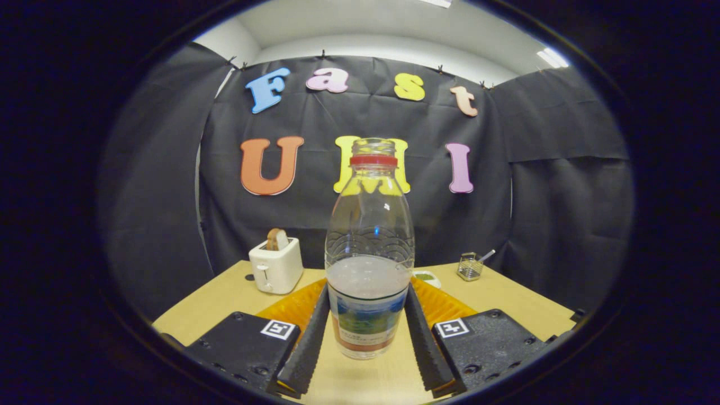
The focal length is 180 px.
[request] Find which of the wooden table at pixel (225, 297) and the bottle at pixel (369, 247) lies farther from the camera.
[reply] The wooden table
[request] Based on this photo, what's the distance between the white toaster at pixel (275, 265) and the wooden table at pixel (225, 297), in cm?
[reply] 24.7 cm
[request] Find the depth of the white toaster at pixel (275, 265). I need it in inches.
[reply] 18.1 in
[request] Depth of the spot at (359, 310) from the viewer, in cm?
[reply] 9.9 cm
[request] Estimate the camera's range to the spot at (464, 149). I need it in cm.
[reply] 85.8 cm
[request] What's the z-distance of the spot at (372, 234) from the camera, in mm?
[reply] 98 mm
